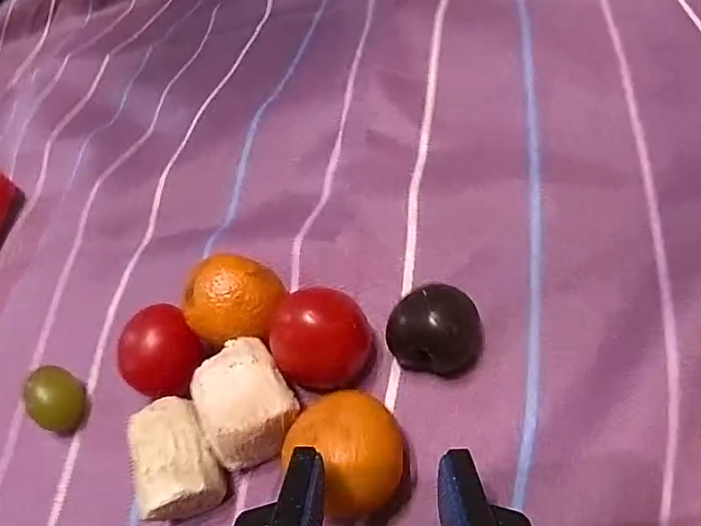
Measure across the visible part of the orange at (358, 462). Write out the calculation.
Physical size ≈ 3.1 cm
Edge pixels: (311, 407), (388, 498)
Apparent size = √((388 − 311)² + (498 − 407)²) = 119 px
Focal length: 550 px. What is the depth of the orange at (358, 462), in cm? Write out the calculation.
Distance from the camera = focal length × physical size / apparent size = 550 × 3.1 / 119 = 14.3 cm
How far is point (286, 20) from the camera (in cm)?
30.0
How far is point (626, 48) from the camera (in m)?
0.209
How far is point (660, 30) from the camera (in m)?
0.206
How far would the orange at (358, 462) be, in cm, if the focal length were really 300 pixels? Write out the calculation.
Distance from the camera = focal length × physical size / apparent size = 300 × 3.1 / 119 = 7.8 cm
